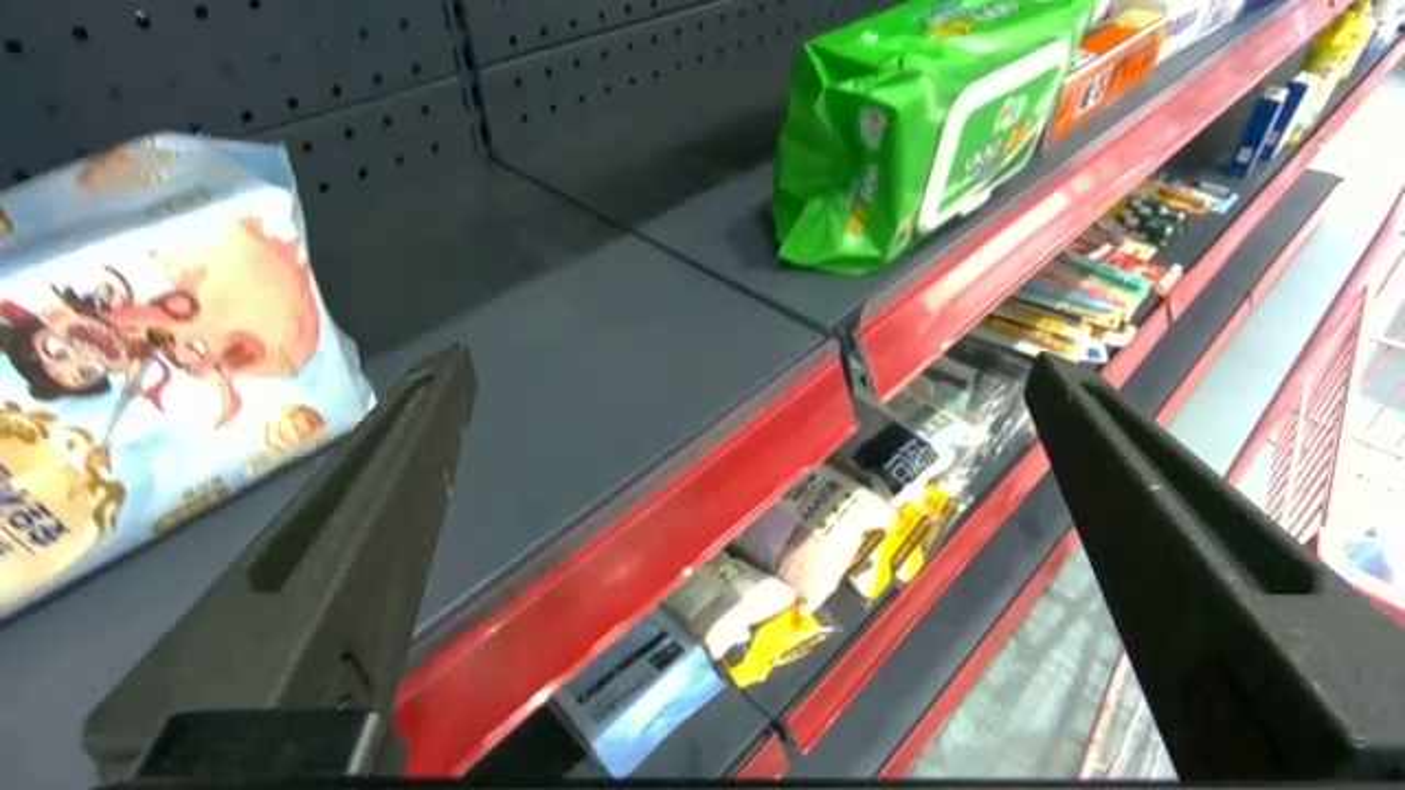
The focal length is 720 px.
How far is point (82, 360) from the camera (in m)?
0.22
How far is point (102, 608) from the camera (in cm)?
25.0
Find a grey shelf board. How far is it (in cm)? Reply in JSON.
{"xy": [596, 376], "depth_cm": 32.1}
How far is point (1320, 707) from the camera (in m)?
0.07
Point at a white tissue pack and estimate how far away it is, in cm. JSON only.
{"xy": [132, 350], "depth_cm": 22.9}
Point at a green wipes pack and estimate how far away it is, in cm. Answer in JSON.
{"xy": [934, 110], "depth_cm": 30.9}
